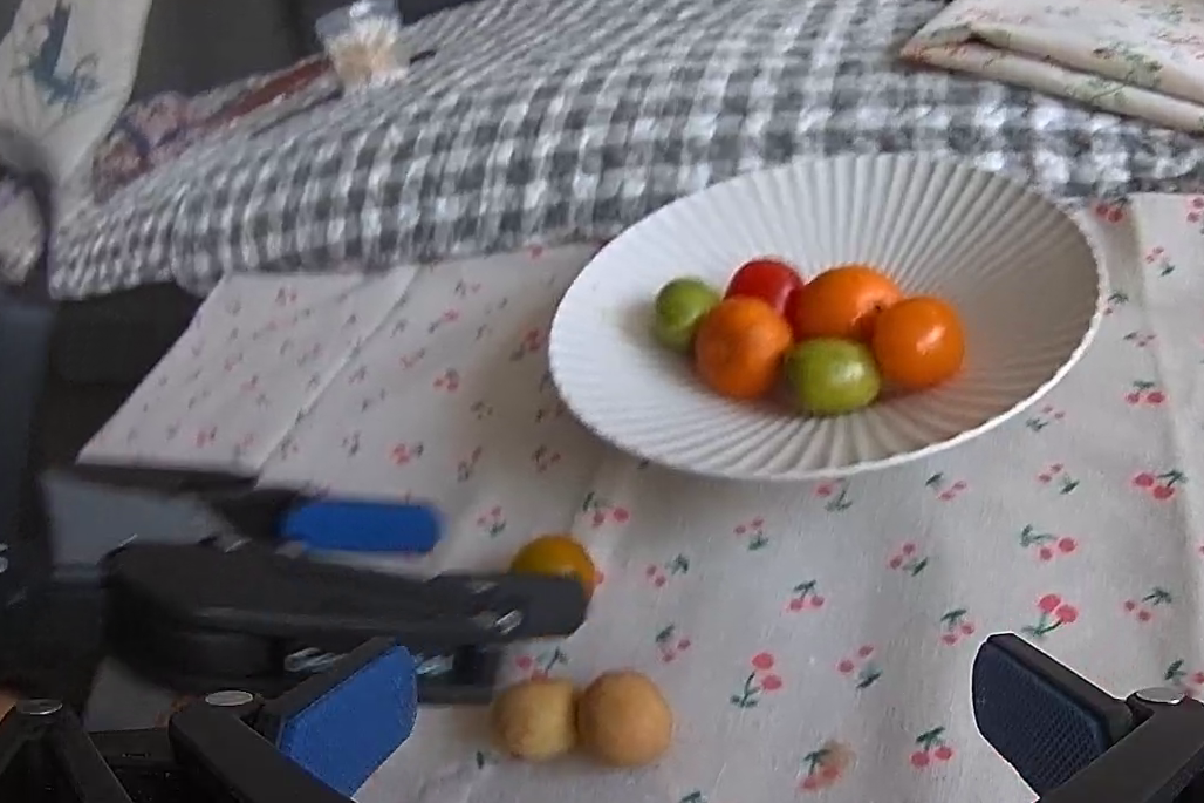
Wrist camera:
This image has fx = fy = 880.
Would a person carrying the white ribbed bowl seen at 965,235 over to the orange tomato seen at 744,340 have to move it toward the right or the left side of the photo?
Left.

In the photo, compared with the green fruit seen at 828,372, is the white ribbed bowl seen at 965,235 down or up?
Up.

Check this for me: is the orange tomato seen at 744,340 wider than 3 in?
No.

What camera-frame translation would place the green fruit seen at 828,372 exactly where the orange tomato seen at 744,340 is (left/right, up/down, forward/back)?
Left by 1.1 in; up by 0.5 in; forward by 0.6 in.

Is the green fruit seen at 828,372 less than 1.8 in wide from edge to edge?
Yes.

